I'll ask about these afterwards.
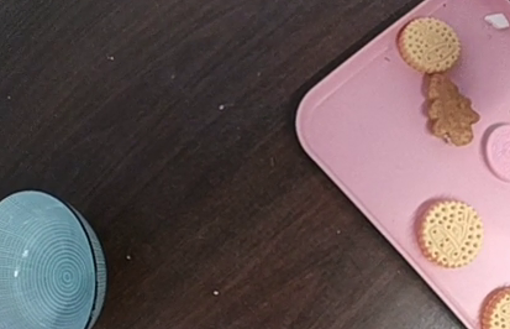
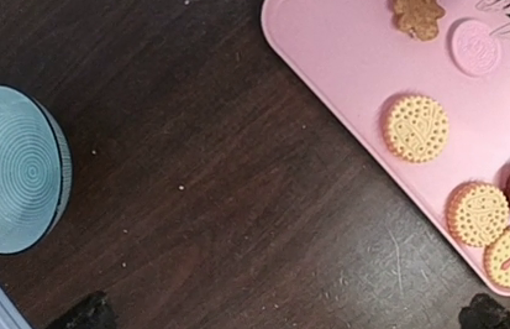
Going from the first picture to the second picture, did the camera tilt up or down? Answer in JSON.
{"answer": "down"}

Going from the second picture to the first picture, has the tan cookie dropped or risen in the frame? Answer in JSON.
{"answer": "dropped"}

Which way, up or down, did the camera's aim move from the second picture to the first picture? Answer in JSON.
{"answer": "up"}

